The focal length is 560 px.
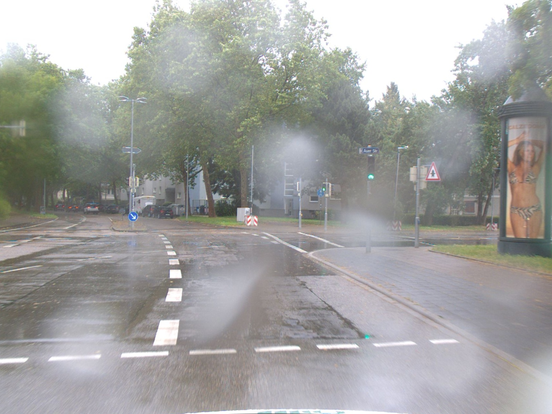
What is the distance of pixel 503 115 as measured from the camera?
663 inches

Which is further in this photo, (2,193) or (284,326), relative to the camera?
(2,193)

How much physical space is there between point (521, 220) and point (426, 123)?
3996 centimetres

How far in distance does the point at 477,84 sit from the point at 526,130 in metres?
37.8

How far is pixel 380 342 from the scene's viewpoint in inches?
252

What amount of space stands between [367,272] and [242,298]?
4486 mm

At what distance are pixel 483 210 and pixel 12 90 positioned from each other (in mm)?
48429

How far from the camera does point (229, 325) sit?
7.15 m

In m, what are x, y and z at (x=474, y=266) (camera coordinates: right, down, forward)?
(4.95, 1.41, 13.96)

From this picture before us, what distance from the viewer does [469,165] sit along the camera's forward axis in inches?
2220

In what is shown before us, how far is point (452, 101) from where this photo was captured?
54887mm

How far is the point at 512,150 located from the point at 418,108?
4273 cm

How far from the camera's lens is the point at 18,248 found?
19.1 meters

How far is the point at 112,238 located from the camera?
3508 cm

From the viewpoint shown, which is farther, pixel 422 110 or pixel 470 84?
pixel 422 110

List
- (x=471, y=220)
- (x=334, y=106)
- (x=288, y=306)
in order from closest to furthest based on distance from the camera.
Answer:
(x=288, y=306), (x=334, y=106), (x=471, y=220)

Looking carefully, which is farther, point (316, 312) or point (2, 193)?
point (2, 193)

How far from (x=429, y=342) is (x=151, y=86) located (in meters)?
42.4

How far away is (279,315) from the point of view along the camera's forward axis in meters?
8.07

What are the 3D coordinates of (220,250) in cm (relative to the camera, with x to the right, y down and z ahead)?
(-190, 144, 1918)

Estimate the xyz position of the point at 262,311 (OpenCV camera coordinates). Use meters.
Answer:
(-0.20, 1.47, 8.24)

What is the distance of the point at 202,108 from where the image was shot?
45139 millimetres

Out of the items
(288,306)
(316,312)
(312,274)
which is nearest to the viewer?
(316,312)
